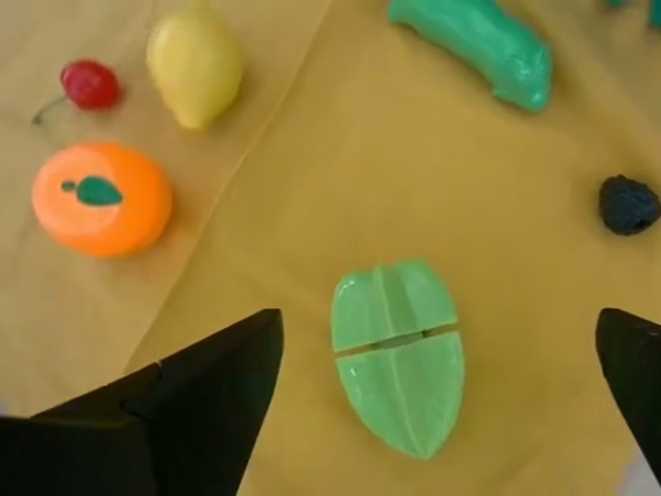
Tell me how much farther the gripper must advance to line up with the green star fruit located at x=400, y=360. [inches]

2.1

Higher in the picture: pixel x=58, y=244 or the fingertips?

pixel x=58, y=244

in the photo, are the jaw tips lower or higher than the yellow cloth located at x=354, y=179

lower

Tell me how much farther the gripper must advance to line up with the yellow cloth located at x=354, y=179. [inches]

4.8

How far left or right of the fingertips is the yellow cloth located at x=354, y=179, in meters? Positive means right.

-0.027

